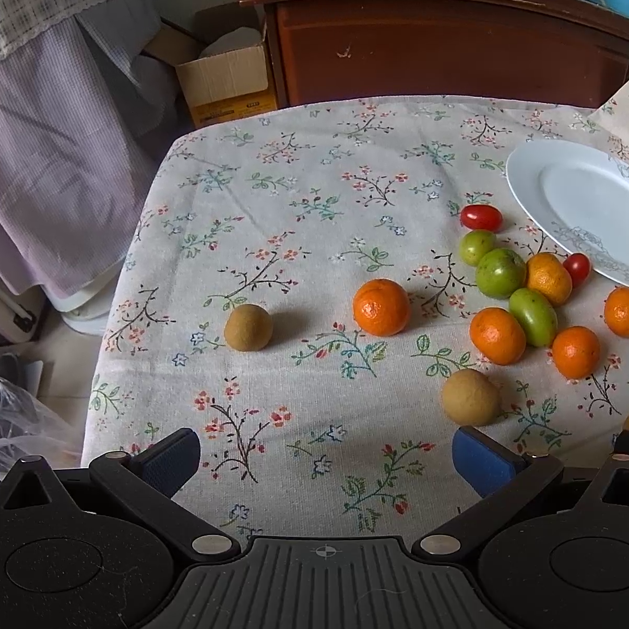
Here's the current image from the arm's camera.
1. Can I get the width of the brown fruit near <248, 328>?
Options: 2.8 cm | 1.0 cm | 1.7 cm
2.8 cm
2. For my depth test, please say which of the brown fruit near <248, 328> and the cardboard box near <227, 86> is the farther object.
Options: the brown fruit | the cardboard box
the cardboard box
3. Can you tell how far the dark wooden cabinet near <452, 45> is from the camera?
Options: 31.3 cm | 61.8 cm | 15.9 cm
31.3 cm
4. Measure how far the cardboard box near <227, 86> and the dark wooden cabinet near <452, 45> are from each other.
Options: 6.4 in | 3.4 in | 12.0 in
12.0 in
